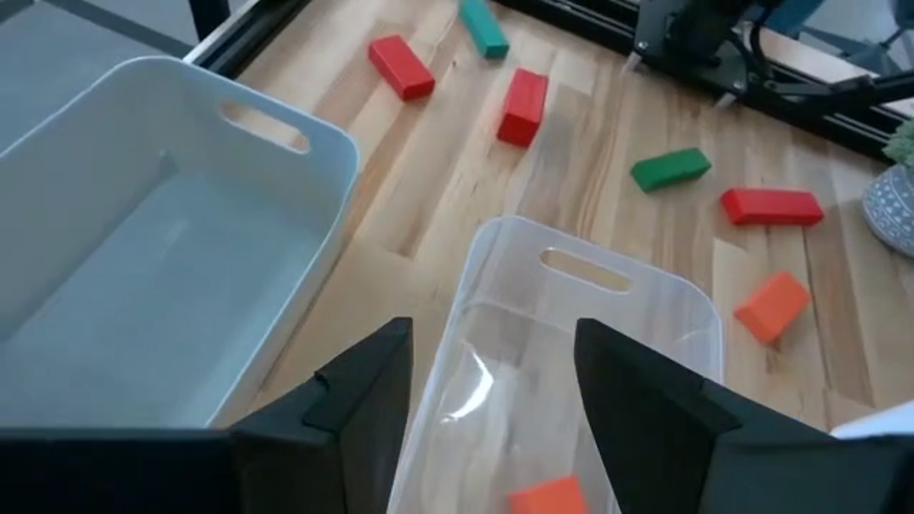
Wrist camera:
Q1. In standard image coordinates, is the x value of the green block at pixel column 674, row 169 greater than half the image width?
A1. Yes

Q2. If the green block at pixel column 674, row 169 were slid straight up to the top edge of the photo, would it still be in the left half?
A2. No

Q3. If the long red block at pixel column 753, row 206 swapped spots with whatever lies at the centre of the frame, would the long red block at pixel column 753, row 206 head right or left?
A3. Left

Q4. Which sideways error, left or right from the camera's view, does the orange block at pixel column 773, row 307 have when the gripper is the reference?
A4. Right

